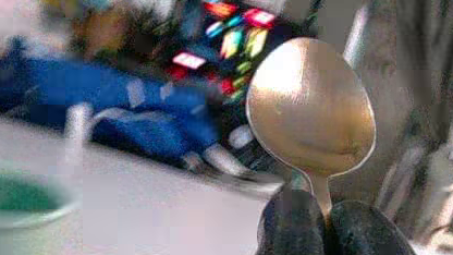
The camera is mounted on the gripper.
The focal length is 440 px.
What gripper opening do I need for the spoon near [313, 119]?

4.3 cm

